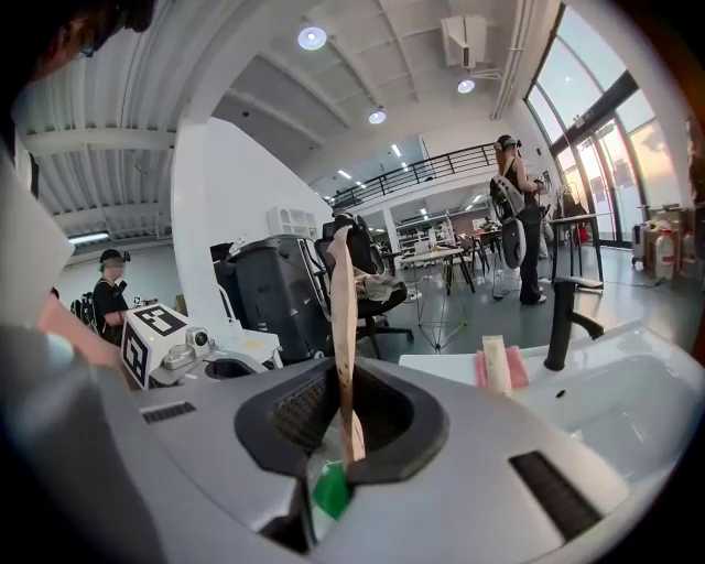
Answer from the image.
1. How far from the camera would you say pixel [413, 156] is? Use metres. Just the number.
4.81
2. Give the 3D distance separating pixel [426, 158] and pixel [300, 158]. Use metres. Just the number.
4.66
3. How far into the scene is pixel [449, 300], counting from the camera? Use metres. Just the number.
1.88
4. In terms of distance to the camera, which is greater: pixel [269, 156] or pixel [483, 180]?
pixel [483, 180]
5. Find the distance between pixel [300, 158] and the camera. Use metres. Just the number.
5.51
